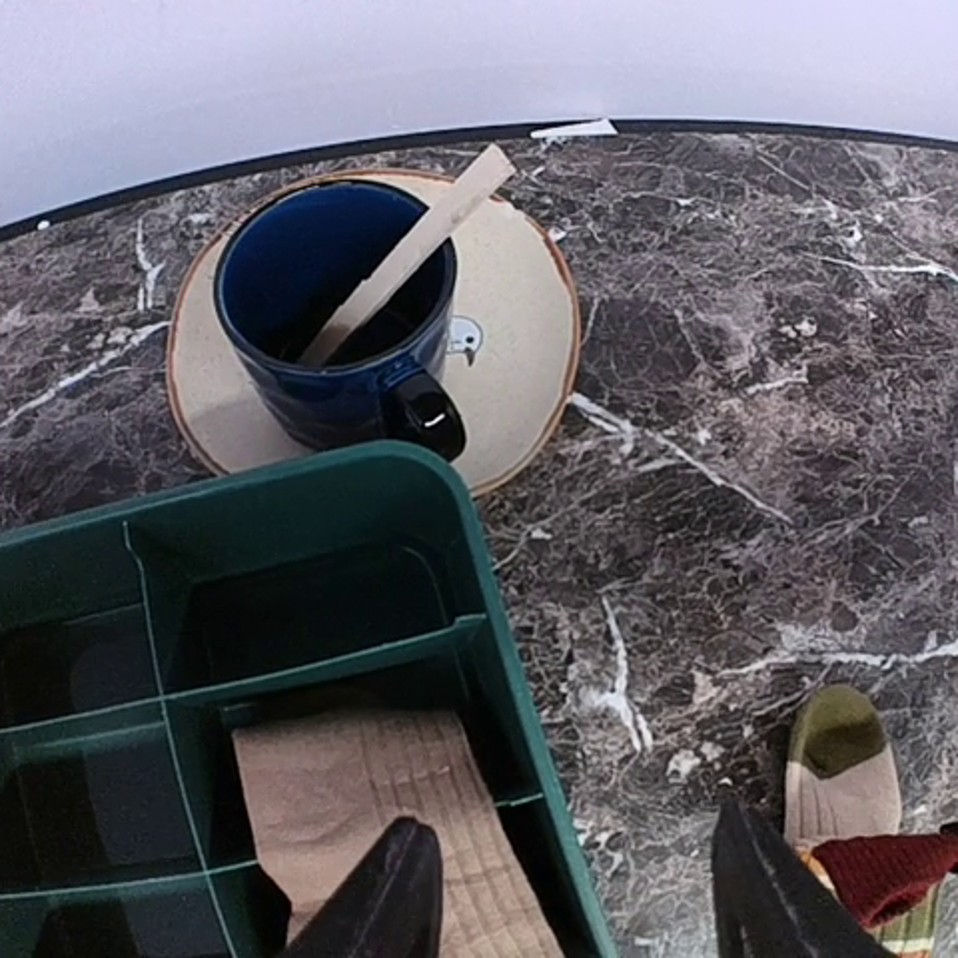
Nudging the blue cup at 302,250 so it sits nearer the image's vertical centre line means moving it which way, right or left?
right
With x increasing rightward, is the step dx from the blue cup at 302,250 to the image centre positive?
yes
